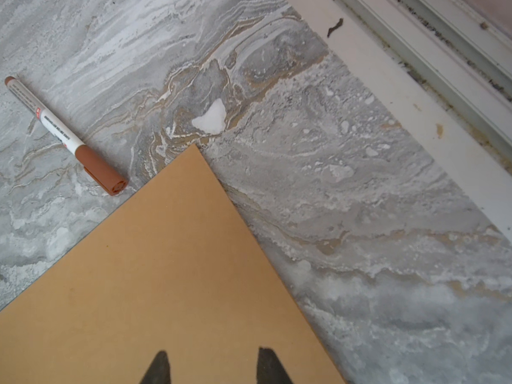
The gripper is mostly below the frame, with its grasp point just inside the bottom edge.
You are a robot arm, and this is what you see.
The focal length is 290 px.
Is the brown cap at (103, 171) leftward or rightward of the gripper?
Left!
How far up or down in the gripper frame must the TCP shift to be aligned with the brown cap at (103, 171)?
It's 2.4 centimeters up in the gripper's frame.
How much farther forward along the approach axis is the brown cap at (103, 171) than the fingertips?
Around 10.9 centimeters to go.
